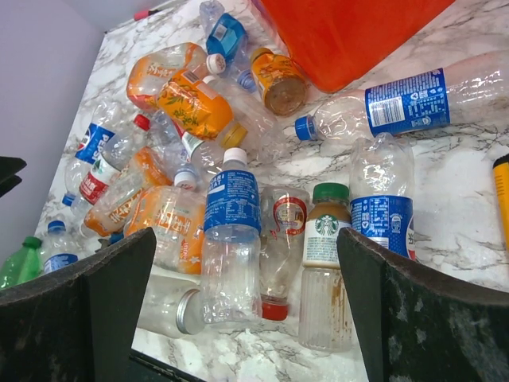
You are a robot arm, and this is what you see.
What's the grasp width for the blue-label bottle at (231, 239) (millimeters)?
60 millimeters
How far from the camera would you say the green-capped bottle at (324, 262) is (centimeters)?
31.2 centimeters
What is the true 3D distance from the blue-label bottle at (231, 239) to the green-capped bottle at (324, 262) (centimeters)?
10.2 centimeters
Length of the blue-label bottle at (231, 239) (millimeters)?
204 millimeters
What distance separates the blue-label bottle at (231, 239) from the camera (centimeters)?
33.9 centimeters
